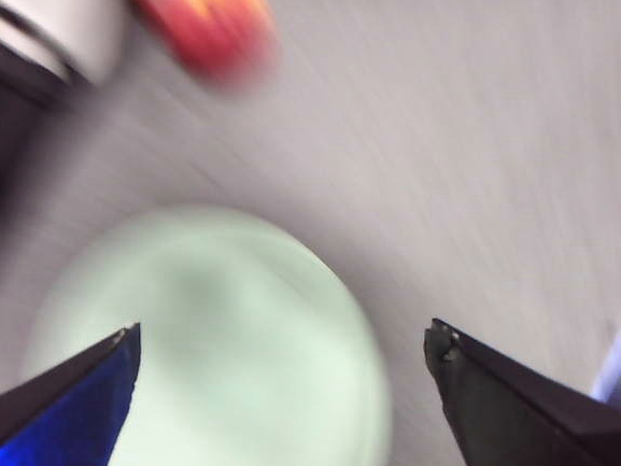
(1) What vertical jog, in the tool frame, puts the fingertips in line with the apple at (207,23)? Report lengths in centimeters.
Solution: 9.1 up
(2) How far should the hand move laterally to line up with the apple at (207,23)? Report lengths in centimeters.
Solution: 4.9 left
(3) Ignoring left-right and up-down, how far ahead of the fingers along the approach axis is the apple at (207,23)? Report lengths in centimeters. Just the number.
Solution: 22.0
